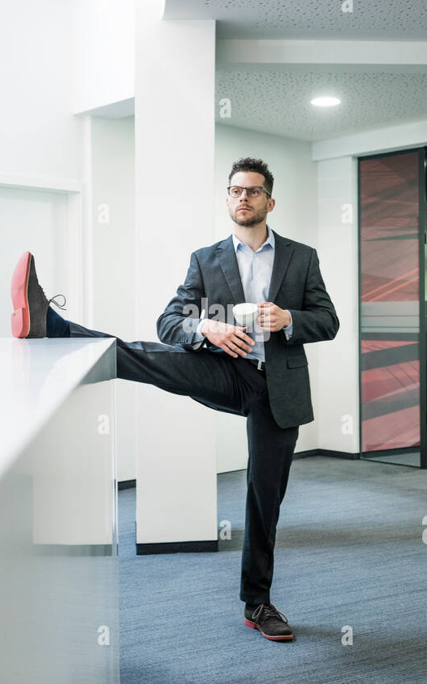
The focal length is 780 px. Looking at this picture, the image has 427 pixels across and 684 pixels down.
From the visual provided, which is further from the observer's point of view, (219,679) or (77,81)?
(77,81)

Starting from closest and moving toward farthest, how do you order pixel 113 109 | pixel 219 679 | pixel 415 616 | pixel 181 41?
1. pixel 219 679
2. pixel 415 616
3. pixel 181 41
4. pixel 113 109

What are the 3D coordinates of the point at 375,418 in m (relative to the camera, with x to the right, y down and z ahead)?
(1.28, 0.61, 6.16)

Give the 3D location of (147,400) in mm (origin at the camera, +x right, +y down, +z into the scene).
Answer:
(-311, 276, 3680)

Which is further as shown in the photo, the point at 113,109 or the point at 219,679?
the point at 113,109

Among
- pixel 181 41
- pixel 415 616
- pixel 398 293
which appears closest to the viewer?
pixel 415 616

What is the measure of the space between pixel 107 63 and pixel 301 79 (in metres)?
1.22

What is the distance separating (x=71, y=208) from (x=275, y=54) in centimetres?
182

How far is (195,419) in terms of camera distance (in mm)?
3687

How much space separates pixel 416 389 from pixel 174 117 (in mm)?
3136

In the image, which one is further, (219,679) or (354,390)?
(354,390)

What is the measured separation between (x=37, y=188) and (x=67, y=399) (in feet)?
15.4

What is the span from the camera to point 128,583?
317 centimetres

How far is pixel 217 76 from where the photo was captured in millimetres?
4560

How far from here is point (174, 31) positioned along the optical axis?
3647mm

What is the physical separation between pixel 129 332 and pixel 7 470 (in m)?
5.15

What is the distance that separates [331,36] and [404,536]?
256 cm

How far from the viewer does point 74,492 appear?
1.82 feet

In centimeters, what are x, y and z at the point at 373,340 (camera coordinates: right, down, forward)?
(126, -1, 613)

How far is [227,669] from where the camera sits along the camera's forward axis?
2.33 m

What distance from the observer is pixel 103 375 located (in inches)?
43.0

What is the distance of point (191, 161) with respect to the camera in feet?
12.1

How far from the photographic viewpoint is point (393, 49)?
403cm
